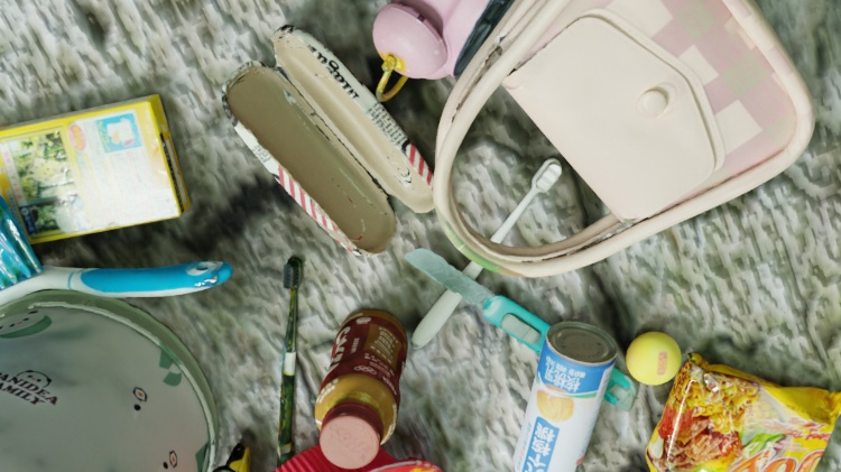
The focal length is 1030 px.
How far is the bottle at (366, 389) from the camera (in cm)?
73.6
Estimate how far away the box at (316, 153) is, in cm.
71.3
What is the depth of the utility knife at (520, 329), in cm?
78.4
